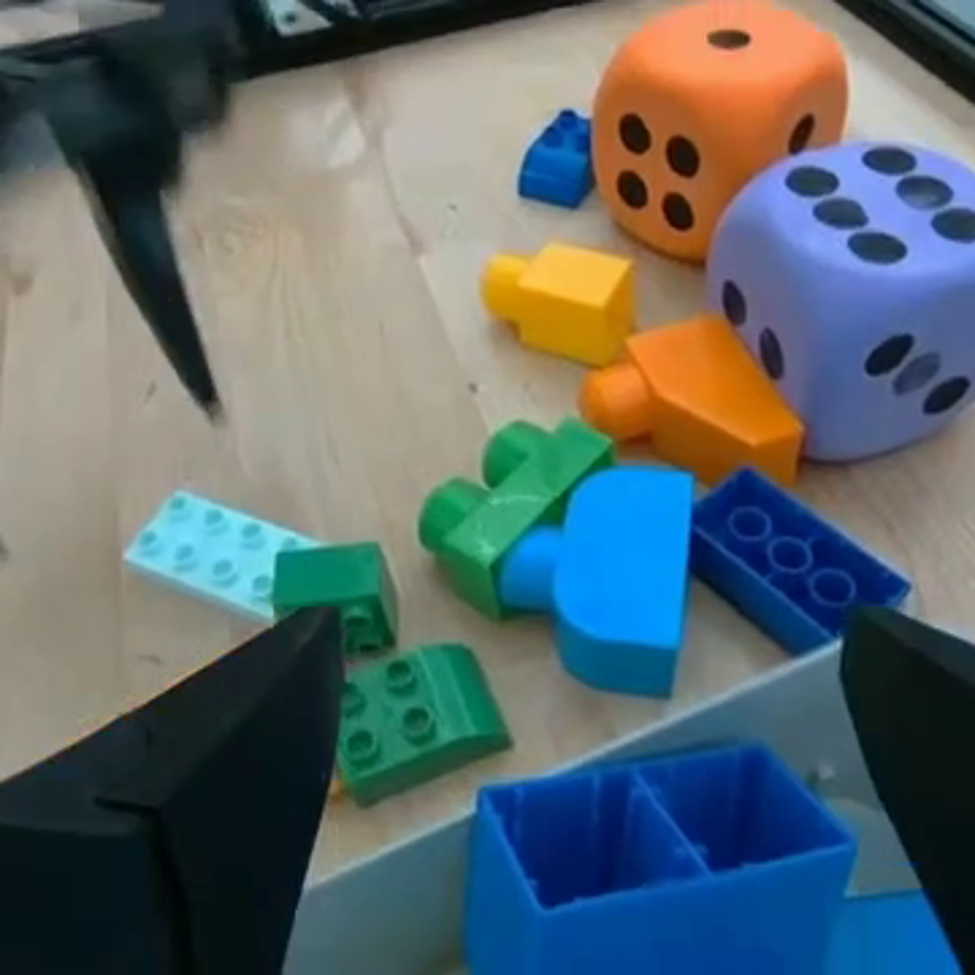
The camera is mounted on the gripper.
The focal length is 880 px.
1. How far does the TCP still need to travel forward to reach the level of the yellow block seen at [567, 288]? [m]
Estimated 0.245 m.
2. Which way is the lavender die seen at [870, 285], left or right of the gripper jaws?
Pretty sure it's right.
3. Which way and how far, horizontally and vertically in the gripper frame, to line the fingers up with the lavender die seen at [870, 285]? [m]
It's 0.092 m right and 0.023 m up.
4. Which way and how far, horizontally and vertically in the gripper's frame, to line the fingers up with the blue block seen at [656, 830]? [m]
Move the gripper 0.015 m right and 0.057 m down.
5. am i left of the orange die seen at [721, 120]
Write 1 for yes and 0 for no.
1
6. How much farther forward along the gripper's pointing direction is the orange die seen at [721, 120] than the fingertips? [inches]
10.2 in along the approach axis.
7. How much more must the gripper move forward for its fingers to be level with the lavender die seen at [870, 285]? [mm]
It's 163 mm.
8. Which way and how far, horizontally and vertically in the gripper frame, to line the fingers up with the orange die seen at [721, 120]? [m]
Aligning the claw with the orange die seen at [721, 120] in the tool frame takes 0.066 m right and 0.071 m up.
